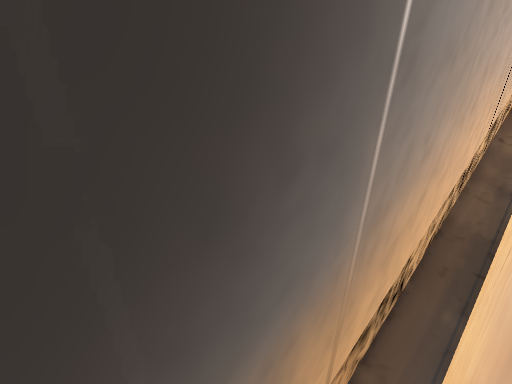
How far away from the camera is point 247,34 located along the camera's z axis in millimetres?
154

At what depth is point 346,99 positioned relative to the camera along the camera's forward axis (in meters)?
0.249

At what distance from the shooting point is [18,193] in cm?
10.4

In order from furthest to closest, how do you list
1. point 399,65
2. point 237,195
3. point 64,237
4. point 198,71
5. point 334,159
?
1. point 399,65
2. point 334,159
3. point 237,195
4. point 198,71
5. point 64,237

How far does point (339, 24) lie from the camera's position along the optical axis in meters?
0.209

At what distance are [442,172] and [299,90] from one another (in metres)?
0.502

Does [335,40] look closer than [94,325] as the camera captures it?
No

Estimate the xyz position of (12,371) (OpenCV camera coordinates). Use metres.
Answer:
(-0.062, 0.046, 0.122)

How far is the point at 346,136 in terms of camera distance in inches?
10.62

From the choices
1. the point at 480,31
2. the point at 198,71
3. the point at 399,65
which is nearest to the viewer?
the point at 198,71

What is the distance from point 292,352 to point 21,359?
24.3 cm

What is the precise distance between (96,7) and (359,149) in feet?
0.718

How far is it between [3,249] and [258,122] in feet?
0.333

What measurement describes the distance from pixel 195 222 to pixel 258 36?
0.067 m

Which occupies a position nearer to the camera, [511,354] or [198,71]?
[511,354]

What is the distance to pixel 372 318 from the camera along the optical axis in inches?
23.37

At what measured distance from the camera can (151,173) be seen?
0.458 feet

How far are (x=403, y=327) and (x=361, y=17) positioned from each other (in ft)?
1.849

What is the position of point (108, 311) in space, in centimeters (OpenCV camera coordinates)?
(-4.5, 3.6, 14.6)

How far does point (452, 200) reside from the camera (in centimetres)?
88.9

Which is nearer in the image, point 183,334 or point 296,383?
point 183,334

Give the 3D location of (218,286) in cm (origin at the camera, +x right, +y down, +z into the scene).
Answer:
(-1.6, 4.0, 20.3)

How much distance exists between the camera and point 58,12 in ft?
0.318
